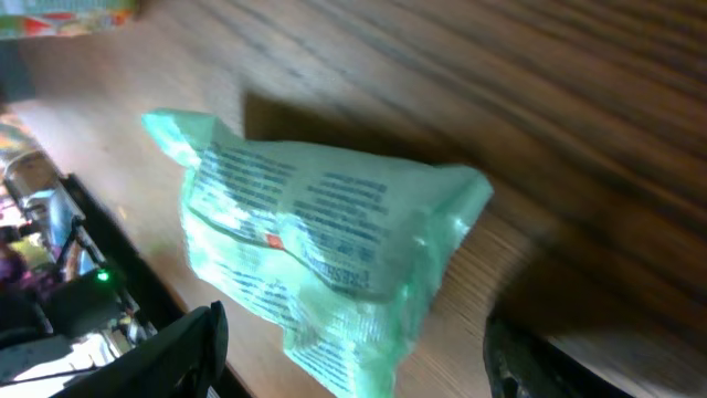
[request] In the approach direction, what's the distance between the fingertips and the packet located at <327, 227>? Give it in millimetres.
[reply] Roughly 6 mm ahead of the tips.
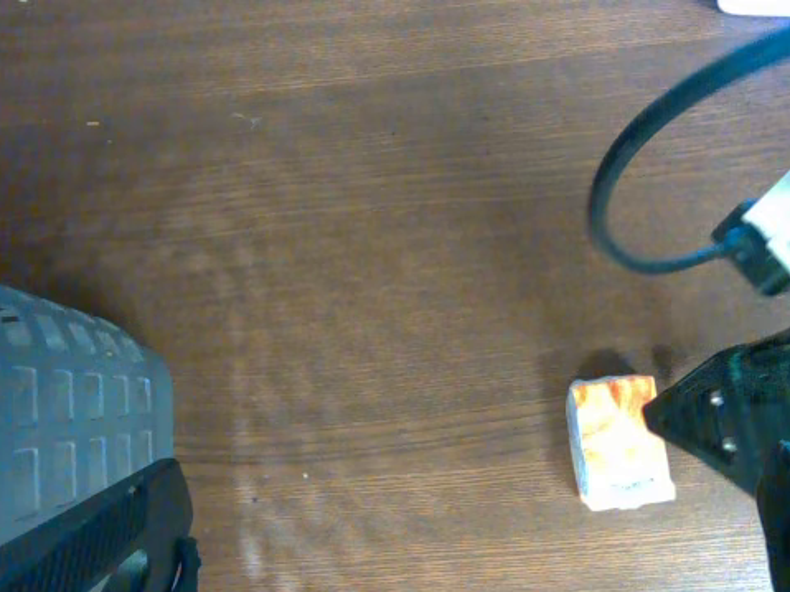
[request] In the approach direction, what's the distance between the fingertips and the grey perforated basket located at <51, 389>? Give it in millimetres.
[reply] Roughly 126 mm ahead of the tips.
